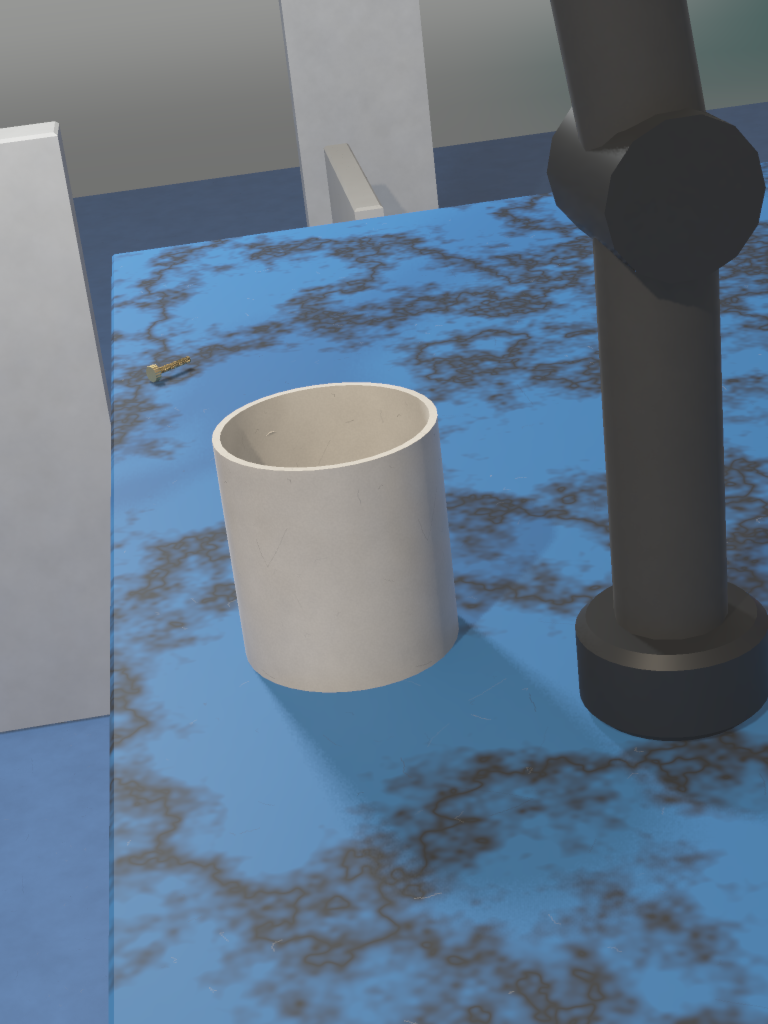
As seen in the photo, which lies farther from the camera: the mug at x=338, y=535 or the bolt at x=157, y=371?
Farther: the bolt
Could you estimate how far pixel x=635, y=999 is from the camera?
The camera is 0.508 m from pixel x=635, y=999.
Compute the depth of pixel x=164, y=226 in camera coordinates.
Around 4.610 m.
distance camera pixel x=591, y=76
Depth: 0.542 m.
